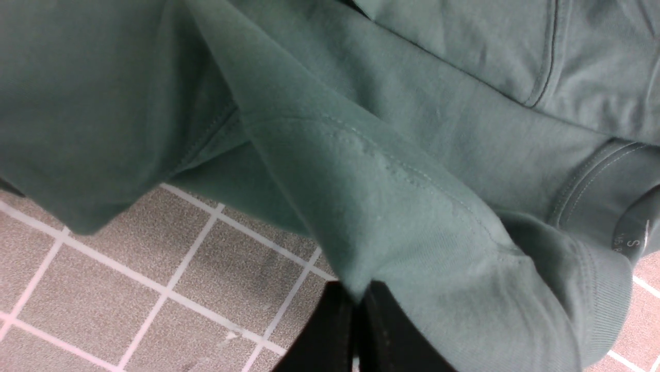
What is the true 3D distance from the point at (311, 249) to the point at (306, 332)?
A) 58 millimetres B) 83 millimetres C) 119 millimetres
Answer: C
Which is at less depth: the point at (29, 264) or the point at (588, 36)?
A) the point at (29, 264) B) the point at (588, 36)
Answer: A
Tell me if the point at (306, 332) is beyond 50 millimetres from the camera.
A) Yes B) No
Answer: A
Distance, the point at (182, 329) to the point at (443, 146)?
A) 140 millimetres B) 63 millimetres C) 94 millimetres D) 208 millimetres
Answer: A
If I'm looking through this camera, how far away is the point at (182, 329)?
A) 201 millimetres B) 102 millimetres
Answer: A
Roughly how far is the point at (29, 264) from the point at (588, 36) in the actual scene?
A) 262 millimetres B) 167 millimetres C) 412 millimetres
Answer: A
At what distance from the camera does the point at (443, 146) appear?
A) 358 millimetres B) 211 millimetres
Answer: B
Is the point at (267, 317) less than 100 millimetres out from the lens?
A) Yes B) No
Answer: B
